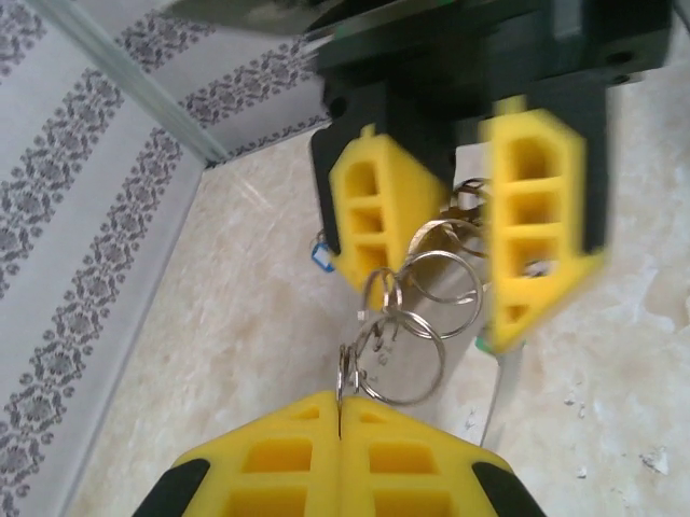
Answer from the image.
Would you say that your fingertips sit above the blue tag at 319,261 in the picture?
No.
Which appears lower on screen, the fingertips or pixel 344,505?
In the 2D image, pixel 344,505 appears lower than the fingertips.
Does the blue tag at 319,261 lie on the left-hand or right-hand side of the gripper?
Going by the photo, left.
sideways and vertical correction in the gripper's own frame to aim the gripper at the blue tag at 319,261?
The gripper should go 25 millimeters left and 147 millimeters down.
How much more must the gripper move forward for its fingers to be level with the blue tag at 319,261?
Estimated 382 millimeters.
